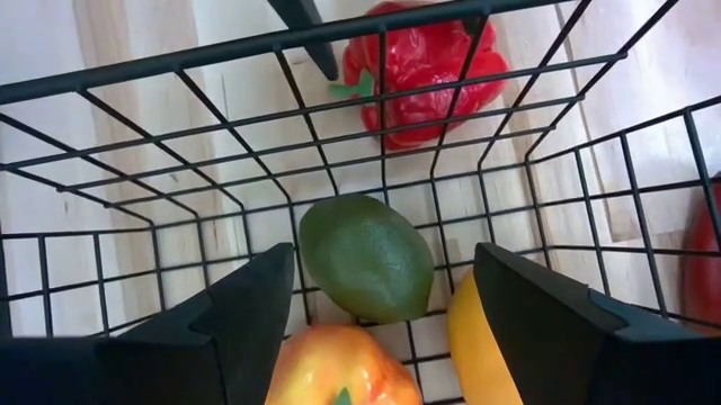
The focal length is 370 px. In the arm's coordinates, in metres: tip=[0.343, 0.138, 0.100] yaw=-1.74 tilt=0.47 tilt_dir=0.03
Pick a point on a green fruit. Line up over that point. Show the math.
Green fruit: pixel (366, 258)
Spot straight below the gripper: (394, 252)
Gap right in the image ≈ -0.013 m
Gap up in the image ≈ -0.002 m
Image right, in the arm's axes = (cos(yaw), sin(yaw)) = (cos(-1.74), sin(-1.74)) = (-0.168, -0.986)
Image up, in the arm's axes = (-sin(yaw), cos(yaw)) = (0.986, -0.168)
Move = gap right * image right + gap up * image up = -0.013 * (-0.168, -0.986) + (-0.002) * (0.986, -0.168) = (0.000, 0.013) m
Target = tip + move = (0.343, 0.138) + (0.000, 0.013) = (0.343, 0.151) m
Length of the move = sqrt(0.000^2 + 0.013^2) = 0.013 m
Lined up before the move (within 0.02 m)? 0.013 < 0.02, so yes
